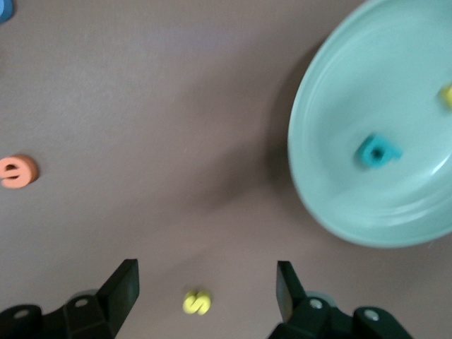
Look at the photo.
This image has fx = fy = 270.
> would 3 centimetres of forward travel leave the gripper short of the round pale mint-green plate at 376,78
yes
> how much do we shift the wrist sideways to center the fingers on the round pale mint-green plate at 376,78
4.9 inches to the right.
